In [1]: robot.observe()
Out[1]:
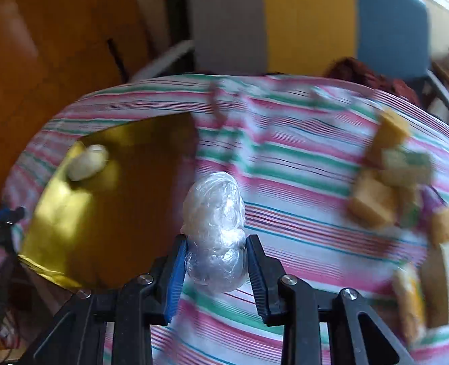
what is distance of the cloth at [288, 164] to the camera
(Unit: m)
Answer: 0.277
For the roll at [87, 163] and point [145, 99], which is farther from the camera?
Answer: point [145, 99]
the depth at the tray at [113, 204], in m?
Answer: 0.289
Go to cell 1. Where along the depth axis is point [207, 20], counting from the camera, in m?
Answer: 0.743
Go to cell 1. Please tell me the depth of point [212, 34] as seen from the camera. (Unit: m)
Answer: 0.789
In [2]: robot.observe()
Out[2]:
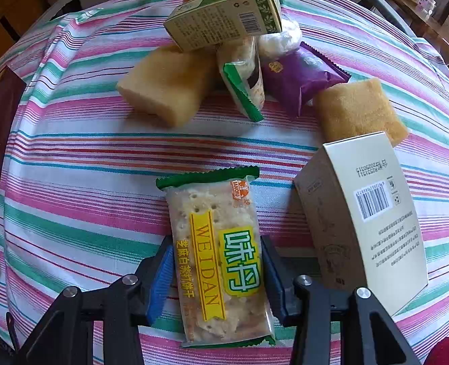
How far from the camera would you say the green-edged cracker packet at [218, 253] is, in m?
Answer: 0.102
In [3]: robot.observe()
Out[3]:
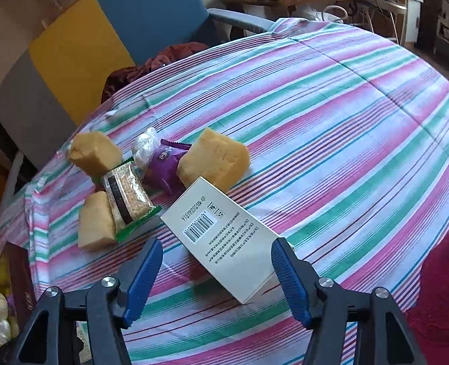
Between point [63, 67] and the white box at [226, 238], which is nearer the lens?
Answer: white box at [226, 238]
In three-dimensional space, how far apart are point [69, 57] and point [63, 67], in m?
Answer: 0.052
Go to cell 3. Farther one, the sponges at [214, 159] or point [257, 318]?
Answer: sponges at [214, 159]
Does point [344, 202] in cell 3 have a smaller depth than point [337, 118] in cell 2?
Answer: nope
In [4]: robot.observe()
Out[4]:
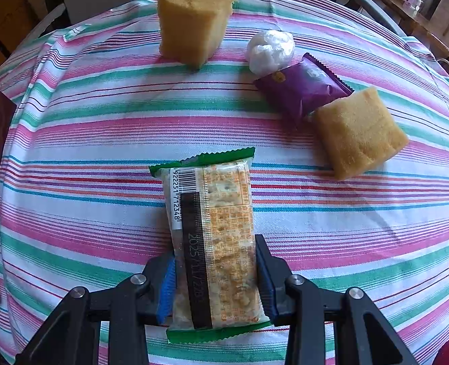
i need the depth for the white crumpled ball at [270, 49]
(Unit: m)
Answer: 0.134
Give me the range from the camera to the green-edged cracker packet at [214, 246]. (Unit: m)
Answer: 0.097
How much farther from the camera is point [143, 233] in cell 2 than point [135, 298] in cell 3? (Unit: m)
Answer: 0.053
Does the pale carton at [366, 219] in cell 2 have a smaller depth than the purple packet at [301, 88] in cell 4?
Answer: yep
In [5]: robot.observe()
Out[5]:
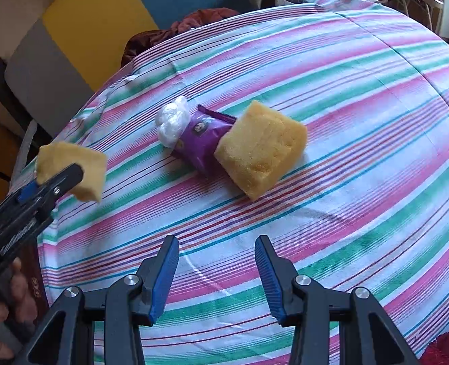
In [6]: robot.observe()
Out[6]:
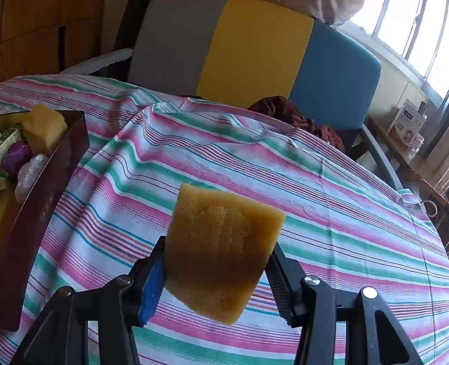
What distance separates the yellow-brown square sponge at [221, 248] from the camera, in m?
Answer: 0.098
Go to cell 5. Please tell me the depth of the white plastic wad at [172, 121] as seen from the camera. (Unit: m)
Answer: 0.193
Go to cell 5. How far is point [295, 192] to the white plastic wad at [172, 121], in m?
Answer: 0.132
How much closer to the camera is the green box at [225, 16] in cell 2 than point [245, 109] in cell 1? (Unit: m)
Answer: 0.250
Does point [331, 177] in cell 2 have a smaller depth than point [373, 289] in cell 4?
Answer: yep
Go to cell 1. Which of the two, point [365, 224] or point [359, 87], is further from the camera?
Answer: point [359, 87]
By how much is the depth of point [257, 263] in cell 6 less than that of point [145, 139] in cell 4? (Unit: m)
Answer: 0.049
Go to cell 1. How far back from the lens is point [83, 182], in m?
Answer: 0.335
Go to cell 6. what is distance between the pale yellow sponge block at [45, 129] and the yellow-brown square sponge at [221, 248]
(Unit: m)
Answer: 0.226
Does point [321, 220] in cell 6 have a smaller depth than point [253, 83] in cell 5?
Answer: nope
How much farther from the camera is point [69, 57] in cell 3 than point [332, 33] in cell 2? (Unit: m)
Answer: 0.362
